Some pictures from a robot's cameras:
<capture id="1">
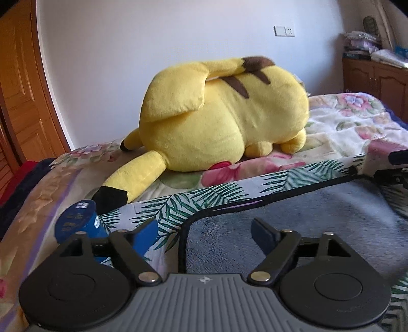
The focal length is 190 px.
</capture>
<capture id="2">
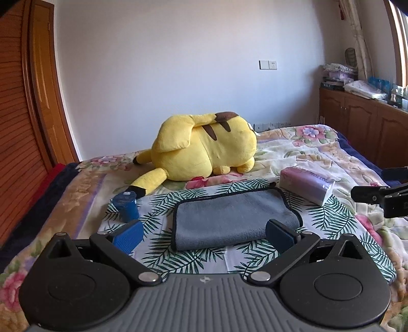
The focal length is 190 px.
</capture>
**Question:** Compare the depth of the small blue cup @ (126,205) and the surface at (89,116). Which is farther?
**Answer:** The surface at (89,116)

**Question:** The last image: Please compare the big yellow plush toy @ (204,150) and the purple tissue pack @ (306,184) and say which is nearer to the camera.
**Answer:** The purple tissue pack

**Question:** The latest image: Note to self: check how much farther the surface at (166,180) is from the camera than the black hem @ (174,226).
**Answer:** 22.5 centimeters

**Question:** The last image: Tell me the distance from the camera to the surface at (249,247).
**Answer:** 36.2 centimeters

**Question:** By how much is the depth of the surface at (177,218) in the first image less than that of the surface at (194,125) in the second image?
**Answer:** 36.9 centimeters

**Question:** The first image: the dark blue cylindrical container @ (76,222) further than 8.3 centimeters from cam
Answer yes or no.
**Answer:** Yes

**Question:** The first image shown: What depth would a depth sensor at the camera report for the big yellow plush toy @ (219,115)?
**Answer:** 33.4 centimeters

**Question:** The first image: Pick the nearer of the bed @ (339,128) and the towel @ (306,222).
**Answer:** The towel

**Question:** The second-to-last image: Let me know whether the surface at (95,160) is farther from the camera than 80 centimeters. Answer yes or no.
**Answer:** No

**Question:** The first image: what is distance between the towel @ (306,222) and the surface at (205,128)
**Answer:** 22.6 centimeters

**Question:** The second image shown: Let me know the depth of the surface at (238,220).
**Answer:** 41.3 centimeters

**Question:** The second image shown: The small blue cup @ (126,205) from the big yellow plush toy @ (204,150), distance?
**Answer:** 31.3 centimeters

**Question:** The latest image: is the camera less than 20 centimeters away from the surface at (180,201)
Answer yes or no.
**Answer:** No

